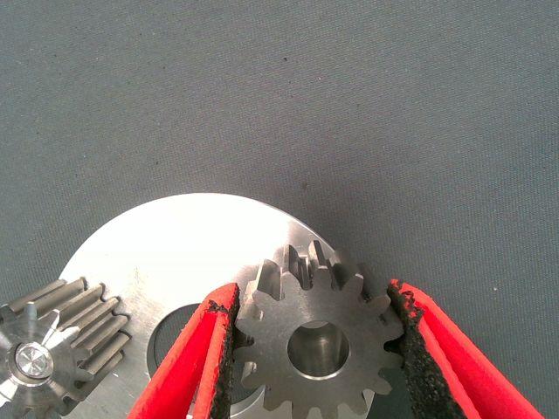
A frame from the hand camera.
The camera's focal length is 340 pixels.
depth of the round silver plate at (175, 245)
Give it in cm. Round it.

13cm.

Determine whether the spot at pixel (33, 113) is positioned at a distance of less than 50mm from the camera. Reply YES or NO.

NO

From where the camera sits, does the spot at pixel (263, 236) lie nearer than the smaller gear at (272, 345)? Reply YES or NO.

NO

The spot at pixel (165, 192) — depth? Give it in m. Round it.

0.13m.

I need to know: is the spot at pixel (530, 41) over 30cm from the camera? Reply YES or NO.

NO

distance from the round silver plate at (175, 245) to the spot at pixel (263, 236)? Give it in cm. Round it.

Around 3cm.

